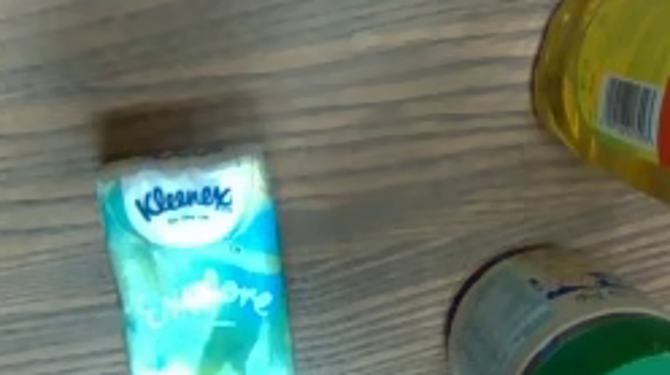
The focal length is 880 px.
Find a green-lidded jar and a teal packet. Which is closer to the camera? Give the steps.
Green-lidded jar: at (579, 370), depth ≈ 22.8 cm
Teal packet: at (190, 209), depth ≈ 26.3 cm
Compare the depths: 22.8 < 26.3
Answer: green-lidded jar
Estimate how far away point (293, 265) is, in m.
0.296
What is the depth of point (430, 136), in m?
0.293
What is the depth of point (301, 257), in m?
0.296
